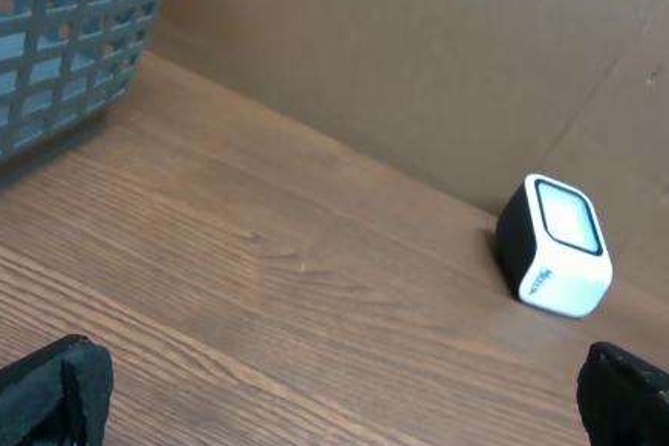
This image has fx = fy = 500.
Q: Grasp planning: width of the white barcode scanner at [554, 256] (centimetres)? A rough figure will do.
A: approximately 12 cm
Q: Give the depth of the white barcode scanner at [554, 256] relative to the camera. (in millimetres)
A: approximately 465 mm
